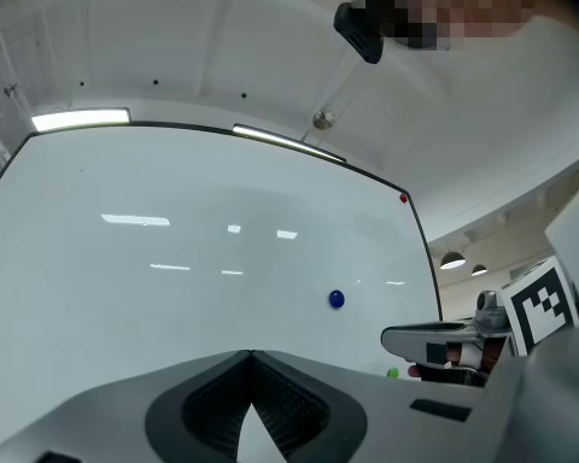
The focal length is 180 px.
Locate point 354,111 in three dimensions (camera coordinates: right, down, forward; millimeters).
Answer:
(852, -1533, 2170)

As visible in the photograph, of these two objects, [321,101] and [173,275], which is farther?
[321,101]

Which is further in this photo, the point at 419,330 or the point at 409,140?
the point at 409,140

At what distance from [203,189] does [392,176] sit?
3123mm

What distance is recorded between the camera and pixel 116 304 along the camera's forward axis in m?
0.154

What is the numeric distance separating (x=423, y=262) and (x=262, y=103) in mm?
2350

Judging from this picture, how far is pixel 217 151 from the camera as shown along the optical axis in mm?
335

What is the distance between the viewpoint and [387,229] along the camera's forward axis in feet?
1.485

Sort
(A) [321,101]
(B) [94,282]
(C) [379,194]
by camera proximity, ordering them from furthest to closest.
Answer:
(A) [321,101] → (C) [379,194] → (B) [94,282]

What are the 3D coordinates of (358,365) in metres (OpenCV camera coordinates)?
(0.128, 0.223, 0.258)

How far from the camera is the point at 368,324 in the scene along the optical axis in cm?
30.2

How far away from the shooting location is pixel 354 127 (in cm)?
236.2

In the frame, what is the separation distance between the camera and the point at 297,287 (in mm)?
274

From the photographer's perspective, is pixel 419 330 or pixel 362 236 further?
pixel 362 236

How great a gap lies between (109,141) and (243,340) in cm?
45.1

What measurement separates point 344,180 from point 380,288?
0.269 meters

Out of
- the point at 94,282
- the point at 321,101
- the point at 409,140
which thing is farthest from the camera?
the point at 409,140

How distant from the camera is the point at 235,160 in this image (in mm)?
341

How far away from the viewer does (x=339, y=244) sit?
1.161 feet

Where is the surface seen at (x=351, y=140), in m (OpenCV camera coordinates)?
(0.903, -1.304, 2.535)

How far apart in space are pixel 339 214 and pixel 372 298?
7.21 inches

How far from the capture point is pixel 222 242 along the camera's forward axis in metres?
0.255

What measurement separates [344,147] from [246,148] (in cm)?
263.6
